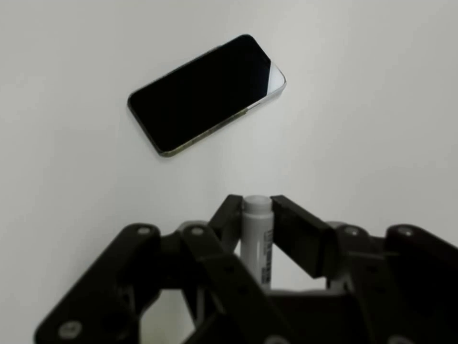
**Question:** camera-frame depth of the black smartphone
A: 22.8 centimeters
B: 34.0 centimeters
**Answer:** B

